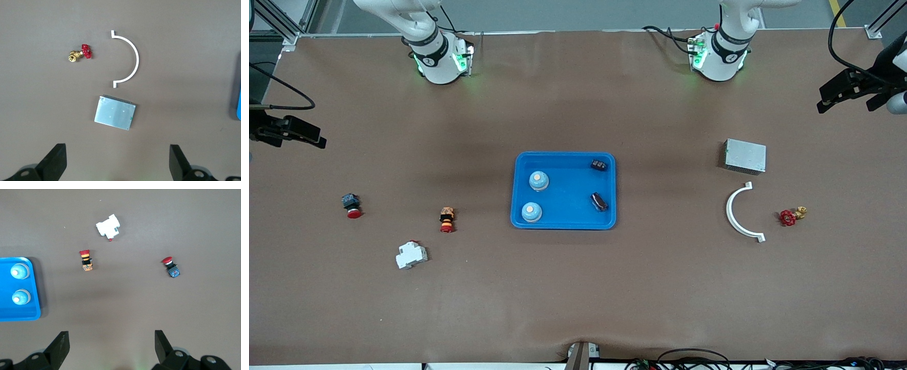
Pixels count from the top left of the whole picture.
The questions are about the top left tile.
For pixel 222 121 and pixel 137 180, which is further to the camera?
pixel 137 180

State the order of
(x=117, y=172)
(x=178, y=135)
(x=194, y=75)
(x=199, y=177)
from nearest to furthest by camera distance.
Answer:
(x=199, y=177), (x=194, y=75), (x=178, y=135), (x=117, y=172)

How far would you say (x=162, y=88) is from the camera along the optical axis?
637 mm

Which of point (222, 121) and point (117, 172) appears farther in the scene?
point (117, 172)

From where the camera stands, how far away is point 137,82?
63.9cm

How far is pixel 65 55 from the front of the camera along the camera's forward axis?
639 mm

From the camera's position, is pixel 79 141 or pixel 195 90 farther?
pixel 79 141

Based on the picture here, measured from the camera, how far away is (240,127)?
25.37 inches

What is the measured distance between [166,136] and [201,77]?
10.10 inches

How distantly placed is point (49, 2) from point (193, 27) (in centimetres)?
50.4

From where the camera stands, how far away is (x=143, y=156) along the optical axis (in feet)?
2.279

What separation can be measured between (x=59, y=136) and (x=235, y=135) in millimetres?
680

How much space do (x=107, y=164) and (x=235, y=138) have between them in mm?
512

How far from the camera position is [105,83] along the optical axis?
25.54 inches

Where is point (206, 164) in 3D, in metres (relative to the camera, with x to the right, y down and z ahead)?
(0.341, 0.294, 0.682)

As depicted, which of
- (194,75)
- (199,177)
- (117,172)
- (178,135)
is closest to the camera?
(199,177)

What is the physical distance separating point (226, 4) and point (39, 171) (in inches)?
27.47

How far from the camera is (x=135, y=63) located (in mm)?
627

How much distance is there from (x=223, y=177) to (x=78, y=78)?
69.1 cm

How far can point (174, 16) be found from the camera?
1.924 feet

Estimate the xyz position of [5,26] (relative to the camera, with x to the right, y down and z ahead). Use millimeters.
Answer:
(-407, -227, 633)

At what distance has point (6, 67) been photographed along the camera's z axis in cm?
66.3

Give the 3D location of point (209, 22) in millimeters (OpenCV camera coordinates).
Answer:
(306, -233, 581)
